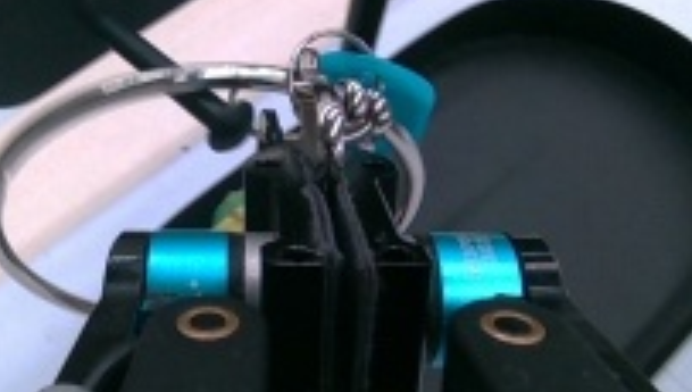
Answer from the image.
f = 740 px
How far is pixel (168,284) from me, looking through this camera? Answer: 8.5 centimetres
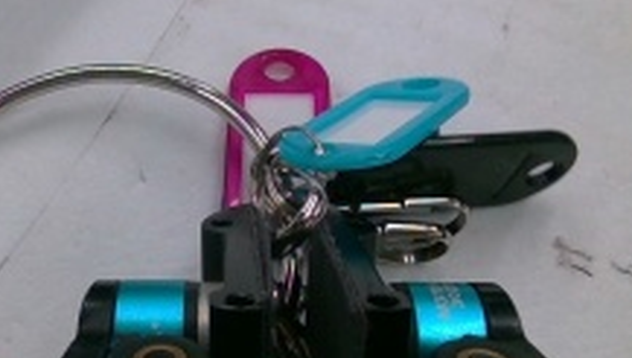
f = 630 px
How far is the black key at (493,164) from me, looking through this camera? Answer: 10.7 centimetres
